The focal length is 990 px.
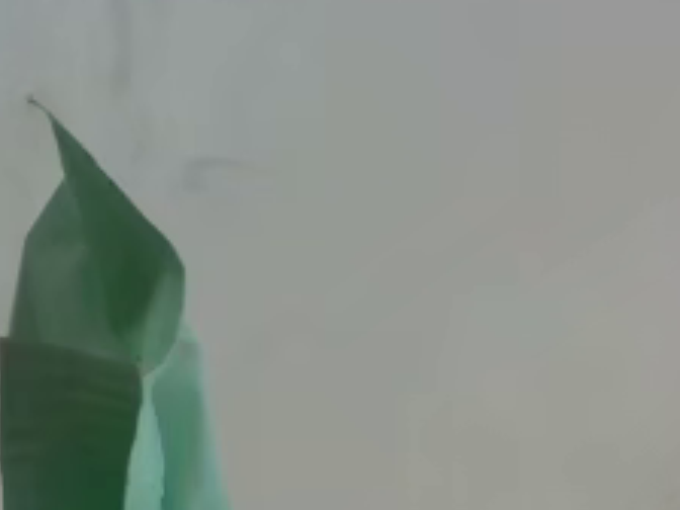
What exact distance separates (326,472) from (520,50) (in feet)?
0.536

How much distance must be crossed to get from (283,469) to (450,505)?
6.5cm

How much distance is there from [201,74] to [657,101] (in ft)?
0.335

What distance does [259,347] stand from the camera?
0.287m

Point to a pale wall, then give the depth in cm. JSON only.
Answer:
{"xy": [526, 113], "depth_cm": 24.1}

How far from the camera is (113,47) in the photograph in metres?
0.213

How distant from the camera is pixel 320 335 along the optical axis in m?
0.286

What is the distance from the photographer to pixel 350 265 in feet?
0.882

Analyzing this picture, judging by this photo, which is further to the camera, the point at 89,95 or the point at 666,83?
the point at 666,83

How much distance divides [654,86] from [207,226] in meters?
0.105

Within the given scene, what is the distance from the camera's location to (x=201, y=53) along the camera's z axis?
0.217 meters

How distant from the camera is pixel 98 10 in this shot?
0.206m

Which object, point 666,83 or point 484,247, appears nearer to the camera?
point 666,83

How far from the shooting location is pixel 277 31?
217mm

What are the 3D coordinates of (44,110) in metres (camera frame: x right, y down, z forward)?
(-0.068, -0.033, 0.221)

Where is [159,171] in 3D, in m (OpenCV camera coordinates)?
(-0.044, -0.020, 0.238)

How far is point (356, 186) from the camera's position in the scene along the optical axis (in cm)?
25.0

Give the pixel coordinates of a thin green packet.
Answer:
(125,505)
